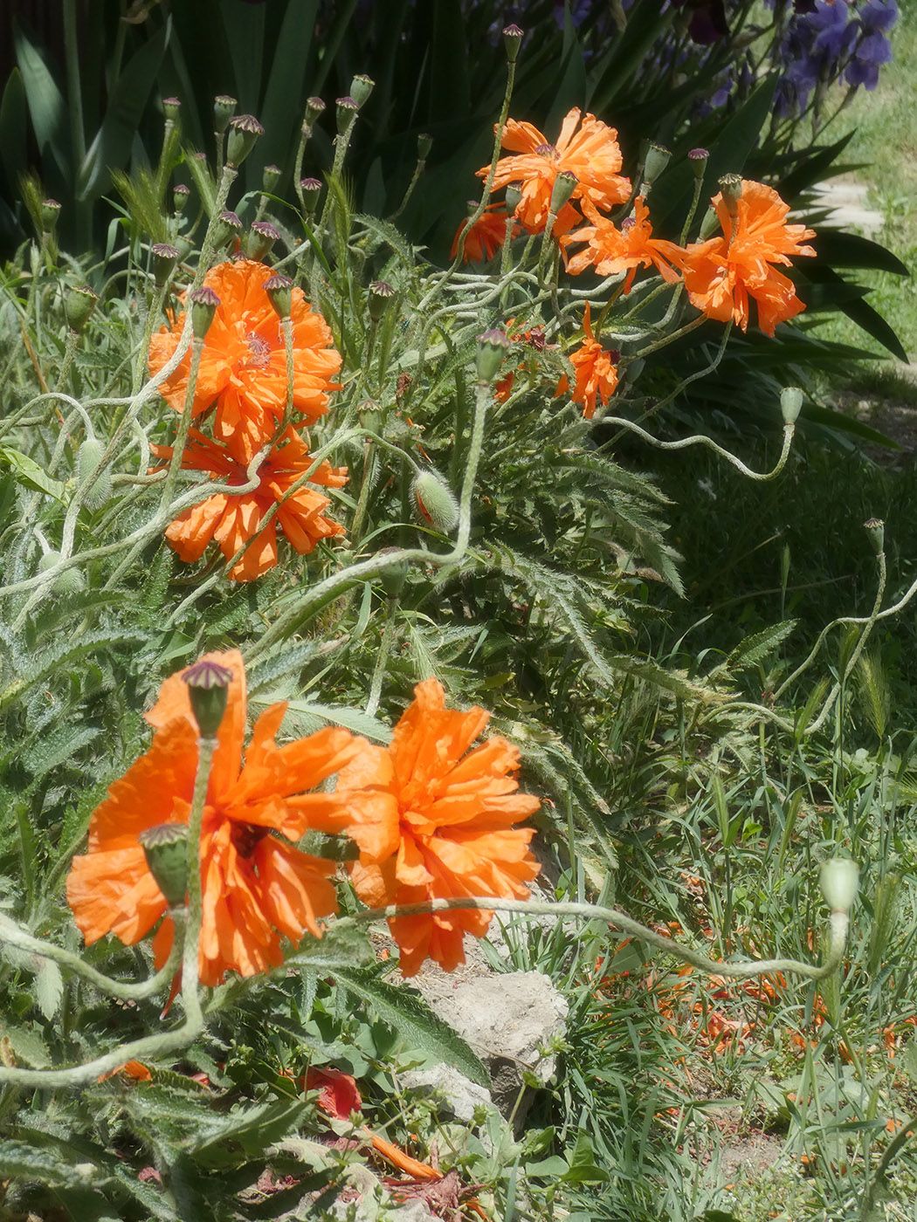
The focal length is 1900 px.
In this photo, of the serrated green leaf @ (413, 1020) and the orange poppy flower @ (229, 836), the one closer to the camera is the orange poppy flower.
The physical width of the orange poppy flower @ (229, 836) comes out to 95 millimetres.
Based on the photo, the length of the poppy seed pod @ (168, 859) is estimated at 25 millimetres.
